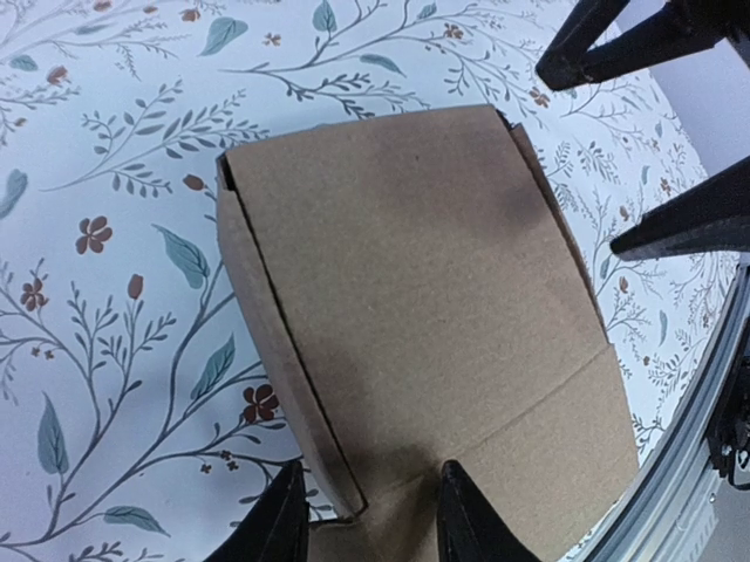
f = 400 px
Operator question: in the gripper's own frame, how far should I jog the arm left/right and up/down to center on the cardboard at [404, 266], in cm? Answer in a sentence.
The sideways and vertical offset from the gripper's axis to the cardboard at [404, 266] is 0.8 cm to the right and 4.4 cm up.

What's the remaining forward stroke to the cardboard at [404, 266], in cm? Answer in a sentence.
The fingertips would draw level with the cardboard at [404, 266] after a forward move of 3.6 cm.

